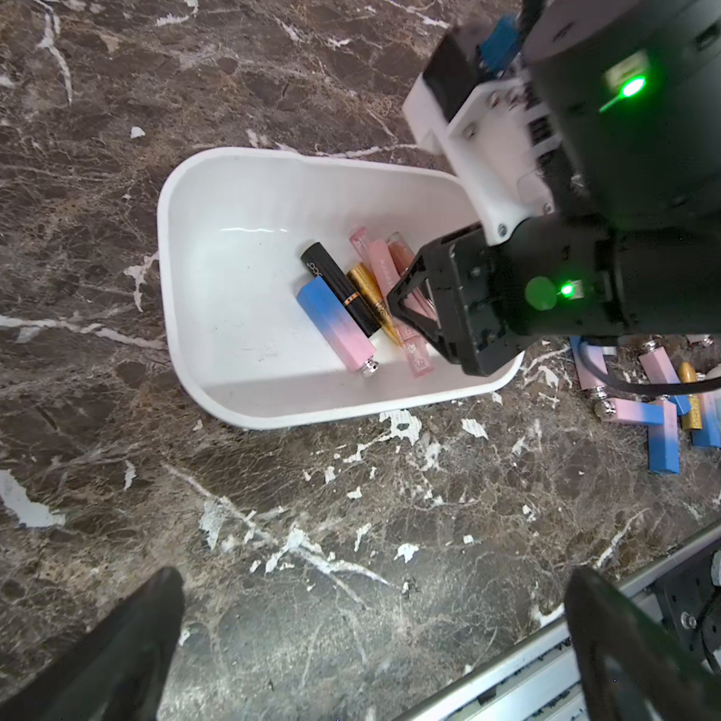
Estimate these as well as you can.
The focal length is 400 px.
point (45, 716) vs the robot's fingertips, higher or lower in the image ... lower
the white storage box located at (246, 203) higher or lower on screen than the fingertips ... higher
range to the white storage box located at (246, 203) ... 29 cm
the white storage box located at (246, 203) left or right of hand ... left
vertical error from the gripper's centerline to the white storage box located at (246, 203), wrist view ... up 5 cm
